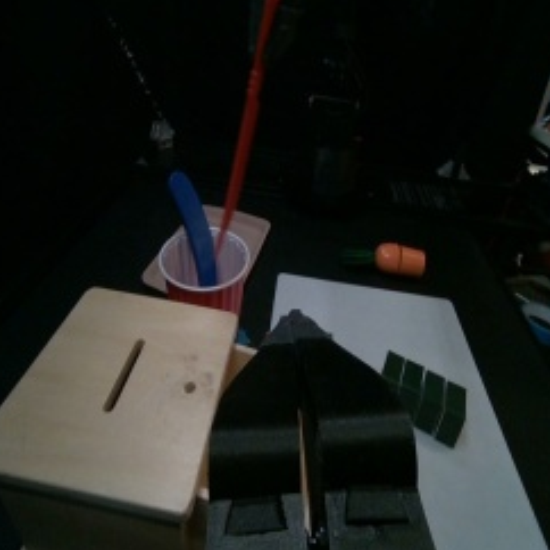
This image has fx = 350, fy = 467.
<question>Guess how far pixel (x=444, y=355) is from the lens.</question>
<answer>About 48.8 cm.</answer>
<question>What is the true 3D distance from pixel (x=444, y=355) to pixel (x=455, y=326)?</question>
<answer>About 6.3 cm.</answer>
<question>Depth estimate for pixel (x=337, y=253), please.</question>
<answer>About 64.6 cm.</answer>
<question>In this photo, does pixel (x=455, y=326) lie less than 76 cm from the point the shot was taken from?</question>
<answer>Yes.</answer>
<question>Please determine how far apart pixel (x=303, y=244) and pixel (x=10, y=444) are.</question>
<answer>About 49.7 cm.</answer>
<question>depth of pixel (x=523, y=376)</question>
<answer>About 47.8 cm.</answer>
<question>What's the z-distance of pixel (x=332, y=269) from the camera?</question>
<answer>About 61.1 cm.</answer>
